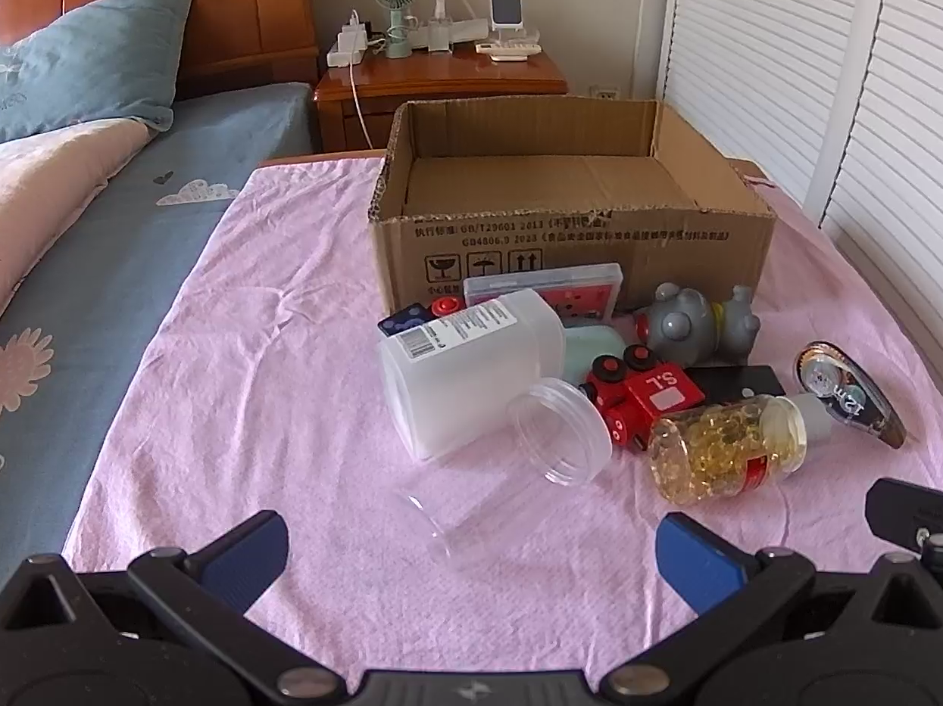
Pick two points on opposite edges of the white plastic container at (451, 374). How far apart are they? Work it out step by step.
Actual size ≈ 6.0 cm
Edges: (455, 312), (497, 426)
Size in the image = √((497 - 455)² + (426 - 312)²) = 121 px
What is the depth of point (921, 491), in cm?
11.8
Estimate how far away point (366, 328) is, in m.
0.360
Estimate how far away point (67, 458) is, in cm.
38.2
